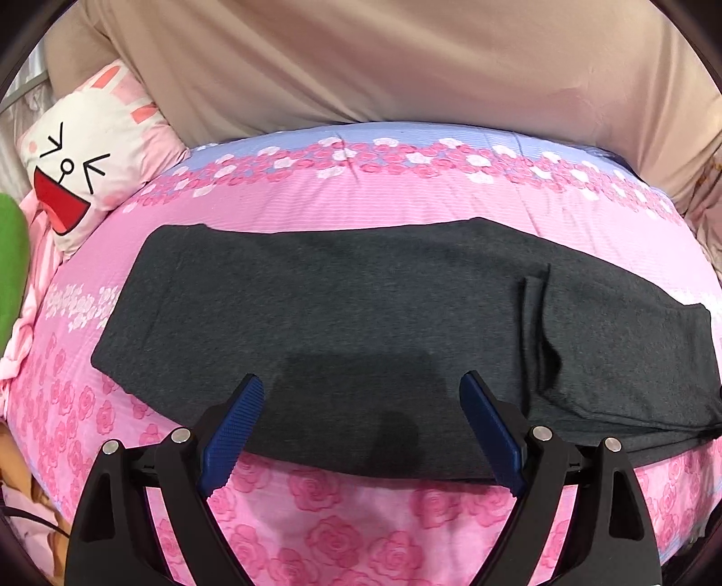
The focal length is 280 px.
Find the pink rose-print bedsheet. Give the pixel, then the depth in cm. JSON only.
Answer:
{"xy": [361, 198], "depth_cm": 28.3}

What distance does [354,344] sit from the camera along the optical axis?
17.0 centimetres

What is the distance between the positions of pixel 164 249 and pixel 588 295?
36.1 centimetres

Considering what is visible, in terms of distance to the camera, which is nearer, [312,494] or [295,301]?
[312,494]

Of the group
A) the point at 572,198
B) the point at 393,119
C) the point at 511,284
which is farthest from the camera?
the point at 393,119

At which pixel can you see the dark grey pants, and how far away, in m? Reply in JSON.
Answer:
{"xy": [361, 315], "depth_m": 0.182}

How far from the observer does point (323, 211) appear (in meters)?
0.273

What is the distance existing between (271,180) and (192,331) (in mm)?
243

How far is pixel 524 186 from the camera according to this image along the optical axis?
295mm

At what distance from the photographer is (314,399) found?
0.149 metres

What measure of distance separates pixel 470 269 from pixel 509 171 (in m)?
0.232

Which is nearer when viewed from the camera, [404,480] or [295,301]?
[404,480]

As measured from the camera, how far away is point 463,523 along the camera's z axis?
4.29 inches

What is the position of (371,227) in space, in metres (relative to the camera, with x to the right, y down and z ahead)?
(0.009, -0.070, 0.253)

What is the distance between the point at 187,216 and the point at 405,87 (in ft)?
1.232

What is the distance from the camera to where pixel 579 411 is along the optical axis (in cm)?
12.4

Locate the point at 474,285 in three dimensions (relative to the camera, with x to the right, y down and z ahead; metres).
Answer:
(0.082, -0.013, 0.191)

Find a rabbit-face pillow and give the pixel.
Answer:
[85,157]

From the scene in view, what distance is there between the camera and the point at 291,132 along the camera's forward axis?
435 mm

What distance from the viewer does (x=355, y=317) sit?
7.16 inches
